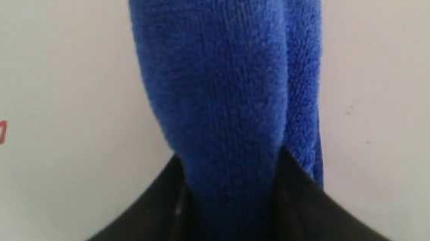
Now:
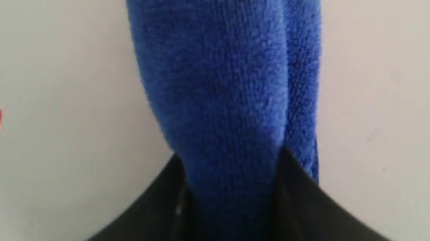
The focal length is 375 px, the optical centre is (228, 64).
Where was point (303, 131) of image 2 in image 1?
moved
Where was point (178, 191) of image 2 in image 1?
on the gripper
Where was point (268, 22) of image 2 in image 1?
moved
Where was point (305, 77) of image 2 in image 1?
moved
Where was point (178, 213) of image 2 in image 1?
on the gripper
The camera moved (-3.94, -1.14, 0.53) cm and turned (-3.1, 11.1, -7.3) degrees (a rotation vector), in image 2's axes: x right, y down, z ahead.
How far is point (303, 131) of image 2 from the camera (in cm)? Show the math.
Same point in image 1: it moved, so can't triangulate
Depth by eye ≈ 11.4 cm
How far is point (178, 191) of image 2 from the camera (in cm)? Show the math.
Same point in image 1: it moves with the camera, so can't triangulate
Depth by eye ≈ 8.2 cm
